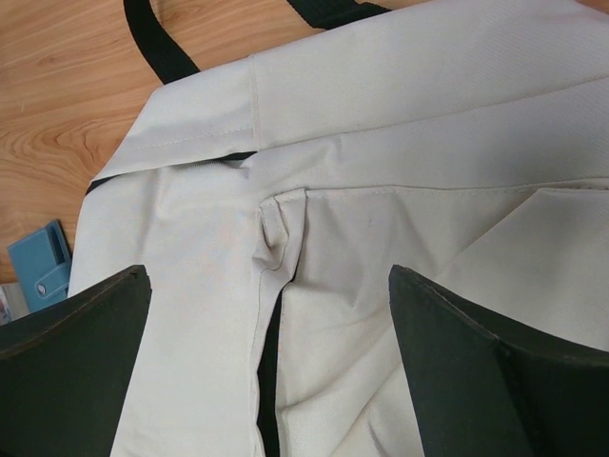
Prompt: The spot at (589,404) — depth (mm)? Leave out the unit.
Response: 58

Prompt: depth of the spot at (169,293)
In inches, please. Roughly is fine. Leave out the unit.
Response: 11

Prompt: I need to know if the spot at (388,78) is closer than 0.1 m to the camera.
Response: no

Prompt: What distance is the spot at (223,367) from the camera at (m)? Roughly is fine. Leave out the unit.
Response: 0.27

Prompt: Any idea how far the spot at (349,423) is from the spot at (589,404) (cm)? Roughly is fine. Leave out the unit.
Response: 17

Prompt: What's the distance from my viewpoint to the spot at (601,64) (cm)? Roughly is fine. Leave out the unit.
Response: 14

